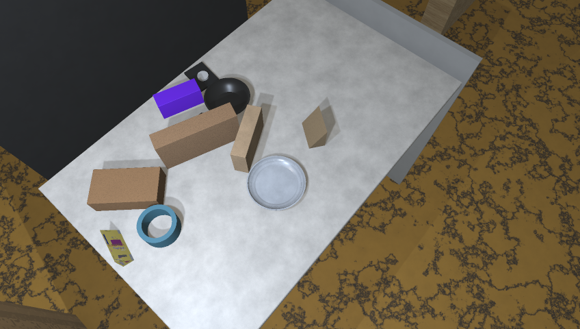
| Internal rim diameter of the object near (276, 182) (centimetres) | 15.5 |
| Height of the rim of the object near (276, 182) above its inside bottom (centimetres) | 1.4 |
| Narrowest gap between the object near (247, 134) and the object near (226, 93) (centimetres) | 3.0 |
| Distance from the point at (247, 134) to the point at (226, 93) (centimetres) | 23.9 |
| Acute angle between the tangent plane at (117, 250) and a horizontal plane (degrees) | 61 |
